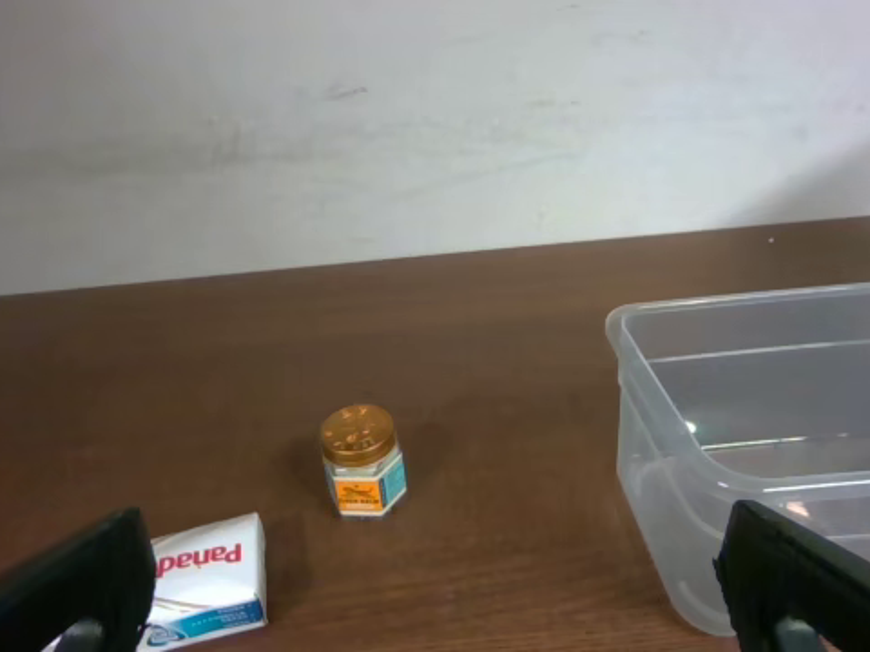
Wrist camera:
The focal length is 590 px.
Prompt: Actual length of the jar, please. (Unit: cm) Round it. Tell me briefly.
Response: Somewhere around 6cm.

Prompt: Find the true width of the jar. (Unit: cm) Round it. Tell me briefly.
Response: Around 4cm across.

